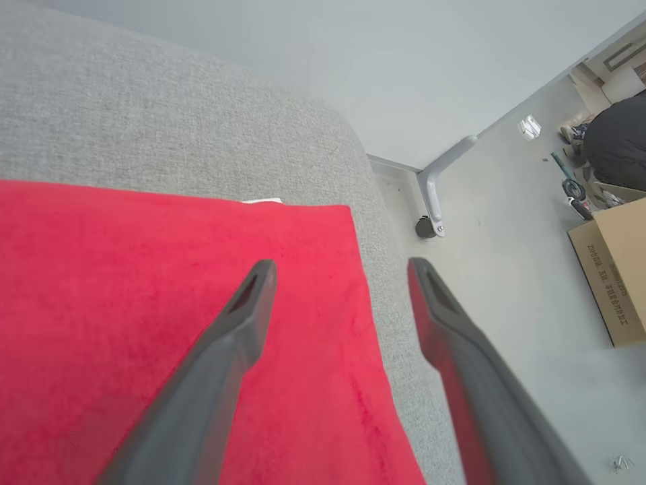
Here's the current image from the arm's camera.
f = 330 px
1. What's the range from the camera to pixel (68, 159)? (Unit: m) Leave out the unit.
0.181
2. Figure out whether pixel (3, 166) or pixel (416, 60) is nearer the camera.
pixel (3, 166)
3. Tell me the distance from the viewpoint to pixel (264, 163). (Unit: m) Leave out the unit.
0.257
